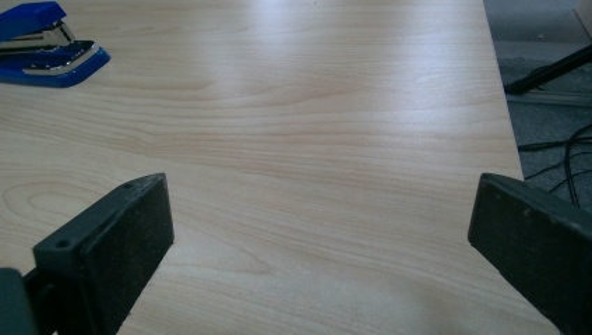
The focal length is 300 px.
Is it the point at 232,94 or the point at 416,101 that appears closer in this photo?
the point at 416,101

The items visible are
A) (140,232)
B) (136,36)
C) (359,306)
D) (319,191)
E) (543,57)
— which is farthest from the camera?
(543,57)

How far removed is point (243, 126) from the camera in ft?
0.642

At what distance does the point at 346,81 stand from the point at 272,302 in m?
0.156

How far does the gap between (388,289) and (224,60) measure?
224mm

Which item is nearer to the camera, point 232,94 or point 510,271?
point 510,271

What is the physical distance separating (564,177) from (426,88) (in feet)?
3.723

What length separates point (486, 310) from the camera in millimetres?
106

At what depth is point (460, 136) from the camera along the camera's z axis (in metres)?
0.166

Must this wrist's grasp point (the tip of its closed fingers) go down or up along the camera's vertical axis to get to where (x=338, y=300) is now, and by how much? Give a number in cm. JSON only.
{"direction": "down", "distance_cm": 4.4}

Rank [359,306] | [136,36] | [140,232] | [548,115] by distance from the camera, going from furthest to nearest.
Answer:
[548,115], [136,36], [359,306], [140,232]

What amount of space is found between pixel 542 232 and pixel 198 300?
11.6 centimetres

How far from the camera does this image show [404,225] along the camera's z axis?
0.133 metres

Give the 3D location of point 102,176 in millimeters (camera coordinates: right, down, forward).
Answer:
(-115, 6, 180)

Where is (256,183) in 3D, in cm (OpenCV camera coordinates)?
(-2.1, 0.9, 16.0)

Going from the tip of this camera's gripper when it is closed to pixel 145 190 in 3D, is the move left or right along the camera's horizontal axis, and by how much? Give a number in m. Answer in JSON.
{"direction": "left", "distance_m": 0.047}

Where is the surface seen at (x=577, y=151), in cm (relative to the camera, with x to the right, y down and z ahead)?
(99.1, -5.5, 105.9)

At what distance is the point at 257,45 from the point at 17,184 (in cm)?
20.2

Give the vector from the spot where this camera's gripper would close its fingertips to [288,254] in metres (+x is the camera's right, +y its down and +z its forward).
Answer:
(-0.012, 0.031, 0.019)

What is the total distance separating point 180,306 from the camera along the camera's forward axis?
4.79 inches

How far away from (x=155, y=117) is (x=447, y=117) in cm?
19.2

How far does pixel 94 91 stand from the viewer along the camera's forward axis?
254mm

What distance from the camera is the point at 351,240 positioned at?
132 mm

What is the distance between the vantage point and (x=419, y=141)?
0.167 metres

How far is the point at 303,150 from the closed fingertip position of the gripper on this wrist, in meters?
0.064

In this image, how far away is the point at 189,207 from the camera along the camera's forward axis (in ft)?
0.511

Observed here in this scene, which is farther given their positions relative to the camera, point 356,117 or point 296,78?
point 296,78
